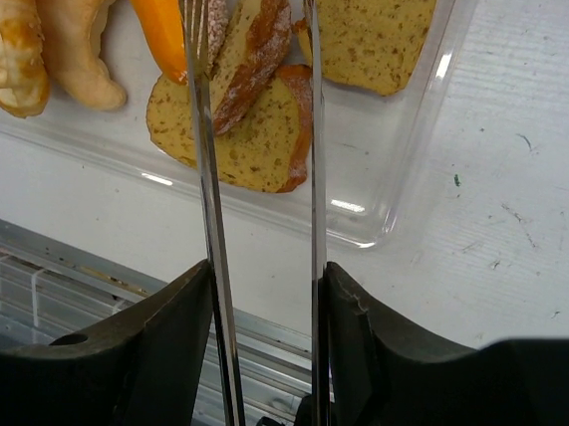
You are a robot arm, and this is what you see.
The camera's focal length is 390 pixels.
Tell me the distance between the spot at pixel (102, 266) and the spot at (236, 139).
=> Approximately 8.1 in
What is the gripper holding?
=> Metal tongs
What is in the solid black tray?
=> The tray is clear, not black, and it holds bread and an orange item.
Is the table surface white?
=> Yes, it's white.
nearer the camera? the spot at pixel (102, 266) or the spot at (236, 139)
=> The spot at (236, 139)
